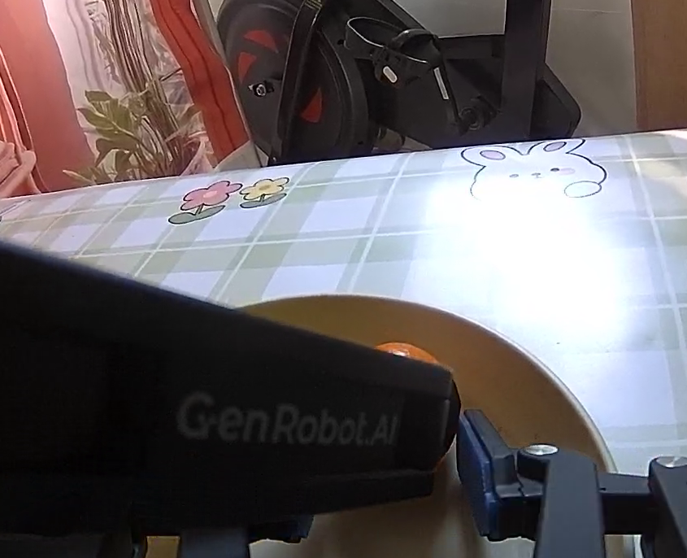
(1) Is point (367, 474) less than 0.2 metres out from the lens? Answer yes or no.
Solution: Yes
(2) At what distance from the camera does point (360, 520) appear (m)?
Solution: About 0.145 metres
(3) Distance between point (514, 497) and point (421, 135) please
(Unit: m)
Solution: About 1.024 metres
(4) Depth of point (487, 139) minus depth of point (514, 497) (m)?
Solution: About 0.851 metres
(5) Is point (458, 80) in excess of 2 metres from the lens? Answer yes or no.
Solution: No
